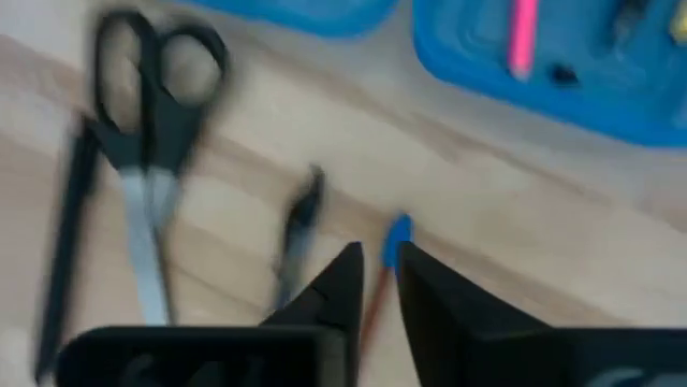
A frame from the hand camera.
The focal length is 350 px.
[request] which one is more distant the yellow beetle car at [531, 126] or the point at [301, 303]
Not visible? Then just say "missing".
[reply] missing
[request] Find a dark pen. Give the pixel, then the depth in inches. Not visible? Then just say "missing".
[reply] [301, 232], 6.3 in
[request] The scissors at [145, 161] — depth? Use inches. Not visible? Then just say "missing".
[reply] The distance from the camera to the scissors at [145, 161] is 6.1 in.
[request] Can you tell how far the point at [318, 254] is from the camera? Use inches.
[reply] The camera sees the point at [318, 254] at a depth of 6.4 in.
